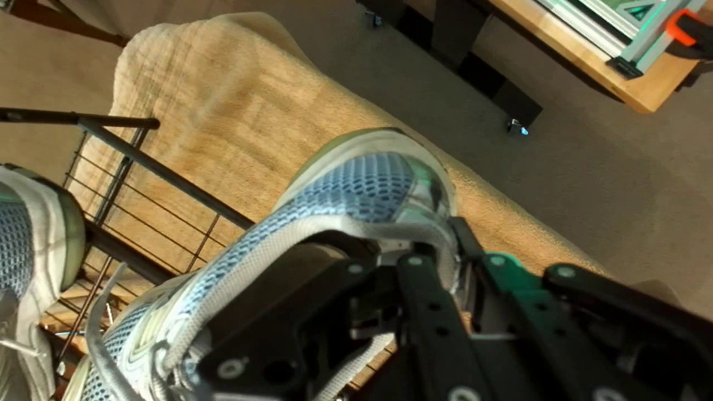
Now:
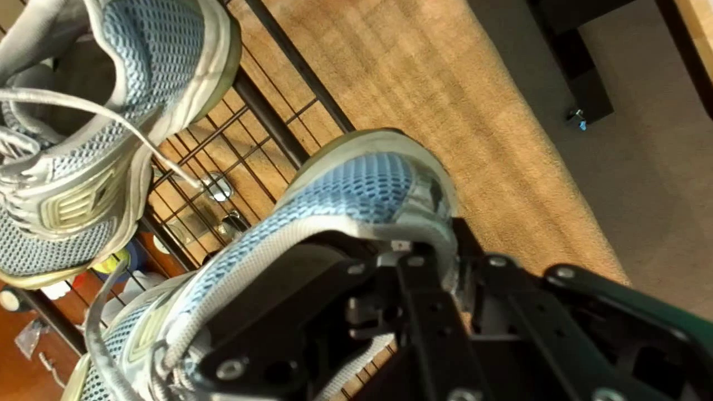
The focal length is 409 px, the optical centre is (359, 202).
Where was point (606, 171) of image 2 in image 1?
[567, 162]
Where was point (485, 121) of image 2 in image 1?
hidden
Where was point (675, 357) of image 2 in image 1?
on the gripper
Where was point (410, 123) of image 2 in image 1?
hidden
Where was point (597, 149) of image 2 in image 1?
[548, 146]
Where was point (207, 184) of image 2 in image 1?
hidden
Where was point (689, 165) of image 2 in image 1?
[638, 126]
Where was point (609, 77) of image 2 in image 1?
[526, 82]
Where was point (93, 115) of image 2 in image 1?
out of view
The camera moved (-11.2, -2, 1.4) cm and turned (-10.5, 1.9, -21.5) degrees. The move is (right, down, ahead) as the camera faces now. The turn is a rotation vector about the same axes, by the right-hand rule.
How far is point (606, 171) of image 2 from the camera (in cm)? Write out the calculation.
In image 1: (567, 162)
Lens distortion: small
With the camera's turn undone = (567, 162) rotated by (10.5, -1.9, 21.5) degrees = (568, 165)
Shift in x = 568 - 606 = -38 px
Pixels from centre = 568 - 359 = 209 px
Depth = (focal length * move right - pixels from centre * move ahead) / shift = (409 * (-11.2) - 209 * 1.4) / (-38) = (-4580.8 - 292.6) / (-38) = -4873.4 / (-38) = 128.2 cm
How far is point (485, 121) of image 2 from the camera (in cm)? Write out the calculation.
In image 1: hidden, so can't triangulate
Depth by eye ≈ 56.0 cm
